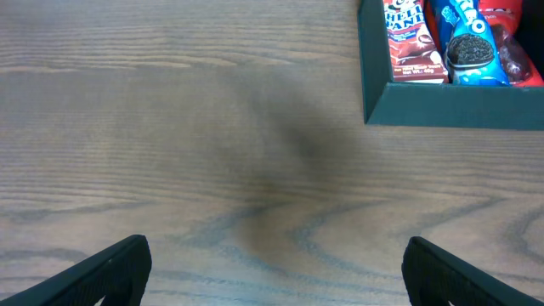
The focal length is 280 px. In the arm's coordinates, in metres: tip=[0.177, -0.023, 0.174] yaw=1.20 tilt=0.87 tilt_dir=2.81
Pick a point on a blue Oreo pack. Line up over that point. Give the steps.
Blue Oreo pack: pixel (465, 35)
Going straight down, the gripper lands at: (280, 265)
Offset right in the picture ≈ 0.184 m
Offset up in the picture ≈ 0.210 m
Picture right, in the arm's axes = (cos(yaw), sin(yaw)) = (cos(1.20), sin(1.20)) = (0.362, 0.932)
Picture up, in the arm's axes = (-sin(yaw), cos(yaw)) = (-0.932, 0.362)
Move = offset right × picture right + offset up × picture up = 0.184 × (0.362, 0.932) + 0.210 × (-0.932, 0.362) = (-0.129, 0.248) m
New position = tip + move = (0.177, -0.023) + (-0.129, 0.248) = (0.048, 0.225) m
Distance to move = √((-0.129)² + 0.248²) = 0.280 m
Lined up before the move (within 0.02 m)? 0.280 ≥ 0.02, so no
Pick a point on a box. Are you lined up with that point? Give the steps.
Box: pixel (414, 104)
Going straight down, the gripper lands at: (280, 265)
Offset right in the picture ≈ 0.137 m
Offset up in the picture ≈ 0.152 m
Picture right, in the arm's axes = (cos(yaw), sin(yaw)) = (cos(1.20), sin(1.20)) = (0.362, 0.932)
Picture up, in the arm's axes = (-sin(yaw), cos(yaw)) = (-0.932, 0.362)
Move = offset right × picture right + offset up × picture up = 0.137 × (0.362, 0.932) + 0.152 × (-0.932, 0.362) = (-0.092, 0.183) m
New position = tip + move = (0.177, -0.023) + (-0.092, 0.183) = (0.085, 0.160) m
Distance to move = √((-0.092)² + 0.183²) = 0.205 m
Lined up (within 0.02 m)? 0.205 ≥ 0.02, so no
